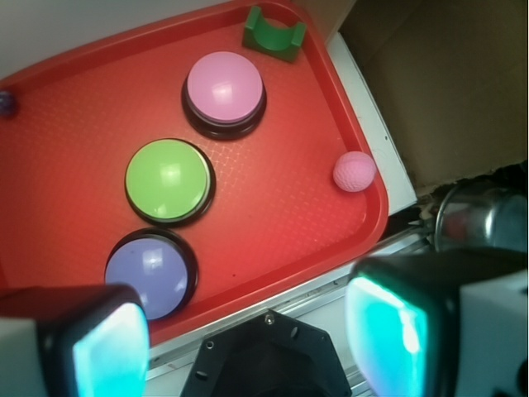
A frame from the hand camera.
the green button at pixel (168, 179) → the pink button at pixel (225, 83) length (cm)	10.5
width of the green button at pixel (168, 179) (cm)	7.5
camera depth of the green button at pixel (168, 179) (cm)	24.1
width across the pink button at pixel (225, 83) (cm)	7.1
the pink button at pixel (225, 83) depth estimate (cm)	25.3
